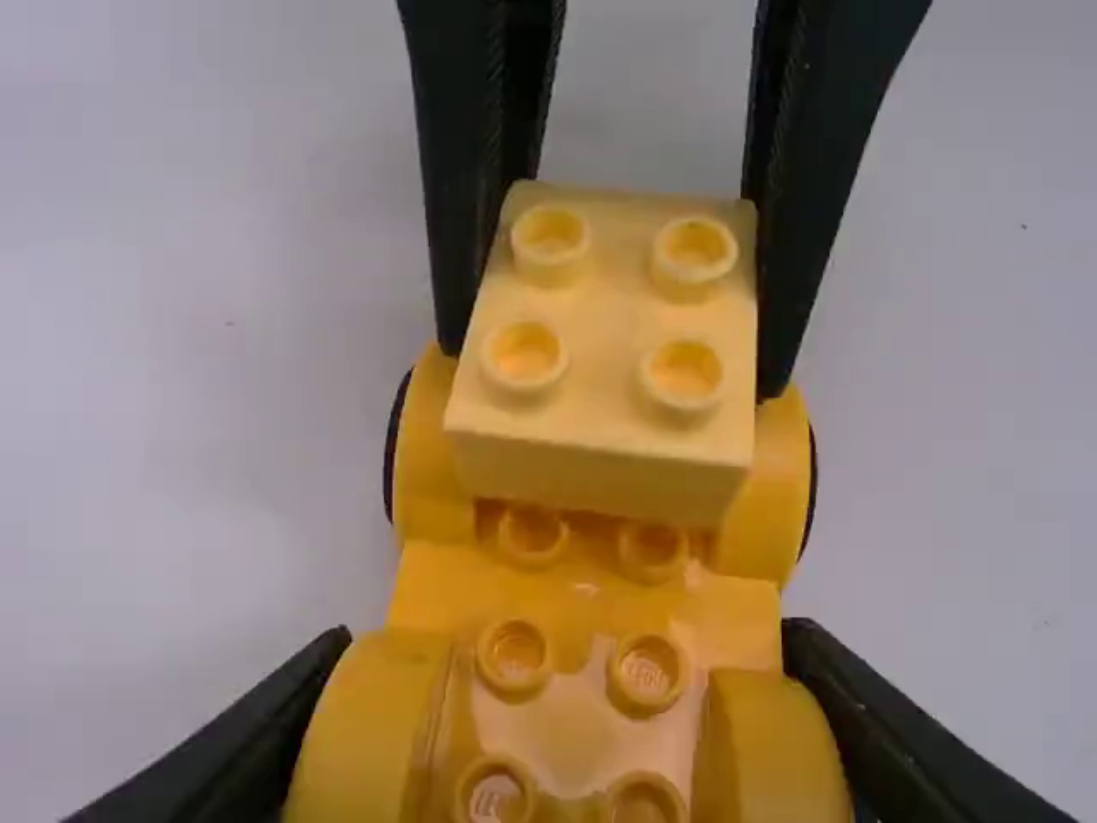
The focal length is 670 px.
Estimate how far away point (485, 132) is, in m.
0.076
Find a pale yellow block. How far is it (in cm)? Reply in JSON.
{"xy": [599, 342], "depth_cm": 7.6}
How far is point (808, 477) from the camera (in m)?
0.086
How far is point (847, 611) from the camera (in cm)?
10.8
